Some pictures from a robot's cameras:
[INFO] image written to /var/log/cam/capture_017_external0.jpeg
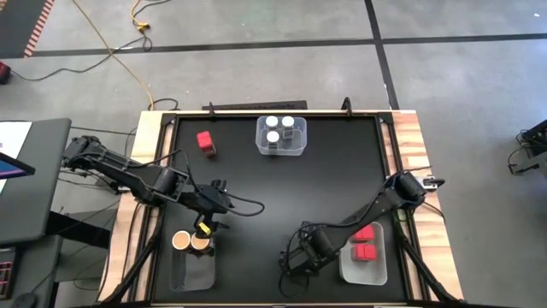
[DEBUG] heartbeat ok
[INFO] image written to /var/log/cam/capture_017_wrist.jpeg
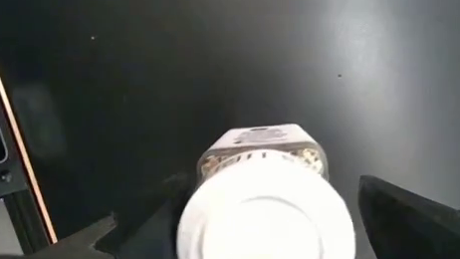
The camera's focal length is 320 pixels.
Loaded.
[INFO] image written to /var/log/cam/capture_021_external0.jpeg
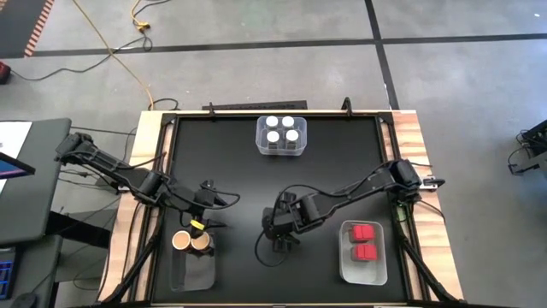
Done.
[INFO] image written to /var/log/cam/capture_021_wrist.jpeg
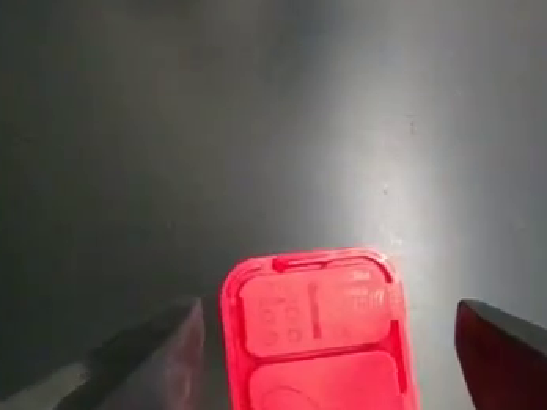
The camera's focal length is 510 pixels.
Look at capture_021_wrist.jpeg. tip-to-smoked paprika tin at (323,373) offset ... left: 0.1 centimetres, down: 2.0 centimetres, forward: 0.8 centimetres
